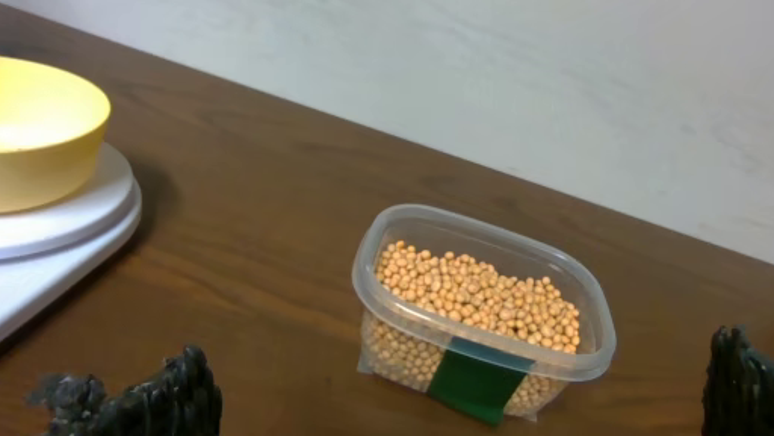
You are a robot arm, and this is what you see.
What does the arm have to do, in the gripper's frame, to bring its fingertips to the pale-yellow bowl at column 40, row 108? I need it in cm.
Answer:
Left 27cm; up 1cm; forward 24cm.
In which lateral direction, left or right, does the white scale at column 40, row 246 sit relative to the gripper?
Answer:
Left.
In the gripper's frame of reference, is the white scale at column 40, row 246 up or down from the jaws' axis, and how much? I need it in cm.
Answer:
Down 5cm.
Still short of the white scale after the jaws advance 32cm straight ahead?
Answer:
No.
